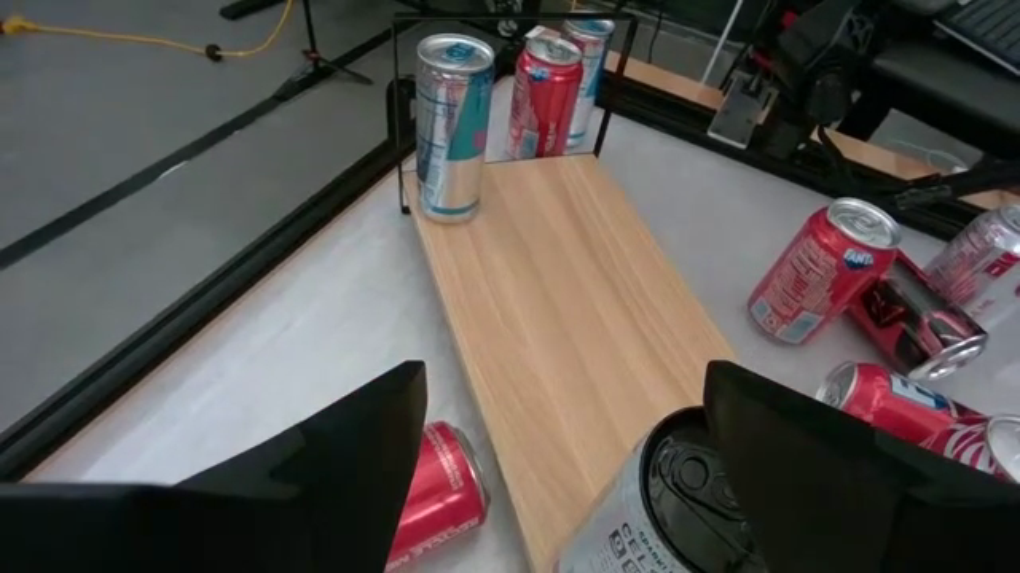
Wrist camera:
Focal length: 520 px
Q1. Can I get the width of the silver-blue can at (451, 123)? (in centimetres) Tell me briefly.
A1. Something like 5.0 cm.

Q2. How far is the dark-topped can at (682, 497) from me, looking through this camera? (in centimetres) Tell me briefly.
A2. Roughly 14.6 cm.

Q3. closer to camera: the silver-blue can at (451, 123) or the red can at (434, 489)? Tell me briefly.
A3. The nearer one is the red can.

